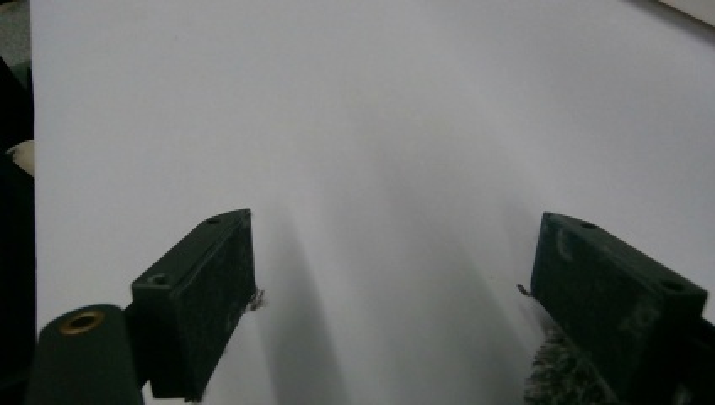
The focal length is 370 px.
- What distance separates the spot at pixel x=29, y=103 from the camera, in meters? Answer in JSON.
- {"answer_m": 0.399}
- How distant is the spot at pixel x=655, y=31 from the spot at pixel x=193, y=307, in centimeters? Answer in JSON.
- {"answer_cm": 21.2}
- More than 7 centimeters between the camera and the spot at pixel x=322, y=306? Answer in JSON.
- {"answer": true}
